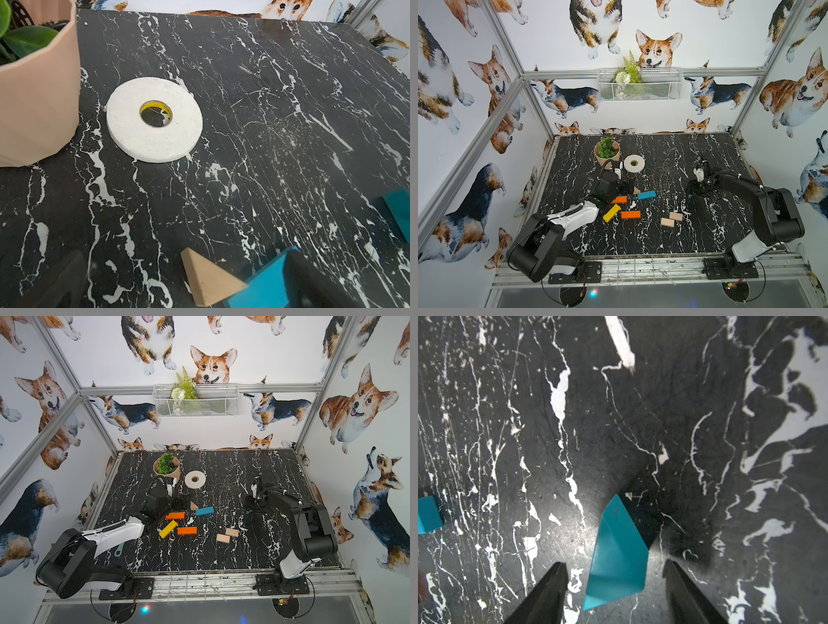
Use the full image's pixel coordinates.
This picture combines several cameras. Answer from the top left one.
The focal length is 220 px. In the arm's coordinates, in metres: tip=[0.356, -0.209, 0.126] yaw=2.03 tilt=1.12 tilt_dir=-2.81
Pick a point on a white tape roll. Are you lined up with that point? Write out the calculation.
White tape roll: pixel (153, 120)
Spot straight below the gripper: (152, 286)
Error right in the picture ≈ -0.014 m
Error up in the picture ≈ 0.169 m
Picture right, in the arm's axes = (cos(yaw), sin(yaw)) = (cos(2.03), sin(2.03)) = (-0.443, 0.896)
Picture up, in the arm's axes = (-sin(yaw), cos(yaw)) = (-0.896, -0.443)
Move = error right × picture right + error up × picture up = -0.014 × (-0.443, 0.896) + 0.169 × (-0.896, -0.443) = (-0.145, -0.087) m
Goal = tip + move = (0.356, -0.209) + (-0.145, -0.087) = (0.211, -0.296) m
Distance to move = √((-0.145)² + (-0.087)²) = 0.169 m
Lined up (within 0.02 m)? 0.169 ≥ 0.02, so no
